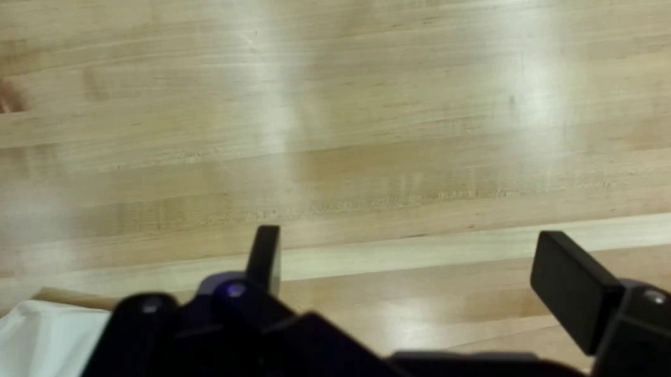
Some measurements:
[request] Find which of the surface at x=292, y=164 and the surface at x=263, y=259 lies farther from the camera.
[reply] the surface at x=292, y=164
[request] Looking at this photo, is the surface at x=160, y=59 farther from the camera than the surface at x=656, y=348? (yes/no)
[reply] yes
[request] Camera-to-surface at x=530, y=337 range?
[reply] approx. 39.4 cm
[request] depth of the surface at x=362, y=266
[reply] approx. 37.9 cm
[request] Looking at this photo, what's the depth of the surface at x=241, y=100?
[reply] approx. 35.1 cm
